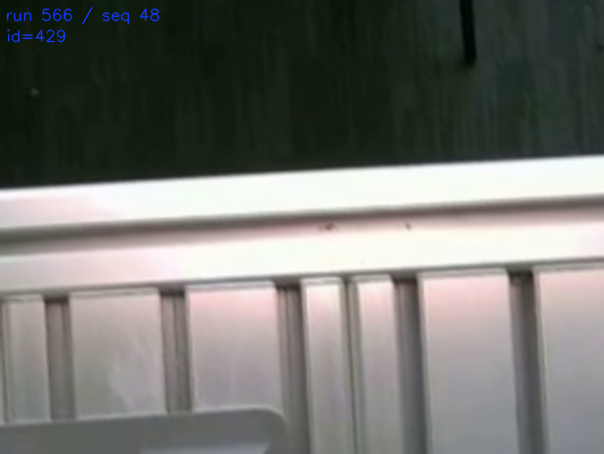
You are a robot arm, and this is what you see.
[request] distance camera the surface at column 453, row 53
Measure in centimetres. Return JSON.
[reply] {"estimate_cm": 117.8}
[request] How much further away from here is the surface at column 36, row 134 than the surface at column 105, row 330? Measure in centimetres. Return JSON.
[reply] {"estimate_cm": 81.6}
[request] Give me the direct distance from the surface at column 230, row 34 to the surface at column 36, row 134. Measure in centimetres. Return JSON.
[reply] {"estimate_cm": 29.1}
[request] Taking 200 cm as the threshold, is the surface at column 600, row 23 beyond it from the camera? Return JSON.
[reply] {"estimate": false}
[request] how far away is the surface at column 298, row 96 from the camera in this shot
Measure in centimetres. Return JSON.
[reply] {"estimate_cm": 113.9}
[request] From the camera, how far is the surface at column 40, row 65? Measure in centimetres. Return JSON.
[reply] {"estimate_cm": 110.2}
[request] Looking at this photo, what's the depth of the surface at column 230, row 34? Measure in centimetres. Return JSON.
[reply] {"estimate_cm": 114.0}
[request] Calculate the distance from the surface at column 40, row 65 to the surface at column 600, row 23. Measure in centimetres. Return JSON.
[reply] {"estimate_cm": 75.7}
